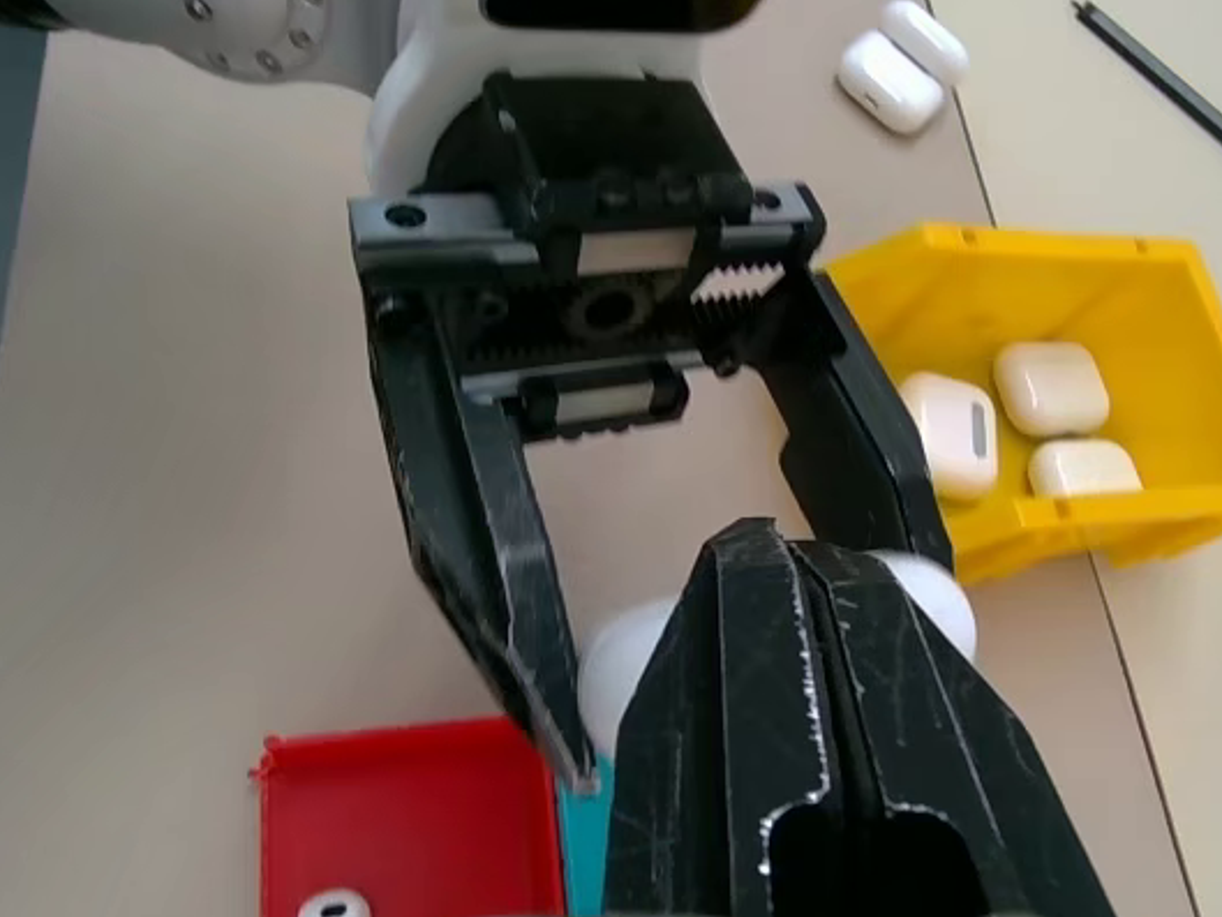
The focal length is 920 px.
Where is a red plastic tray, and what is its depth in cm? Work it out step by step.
Position in the image: (430, 818)
Edge pixels: (261, 893), (562, 888)
Size in pixels = √((562 − 261)² + (893 − 888)²) = 301 px
Real size ≈ 7.9 cm
Distance = focal length × real size ÷ size in pixels = 920 × 7.9 ÷ 301 = 24.1 cm
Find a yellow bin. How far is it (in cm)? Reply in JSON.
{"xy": [943, 294], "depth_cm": 35.1}
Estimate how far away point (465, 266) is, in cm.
13.0
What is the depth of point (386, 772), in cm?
26.0
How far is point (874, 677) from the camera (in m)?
0.07
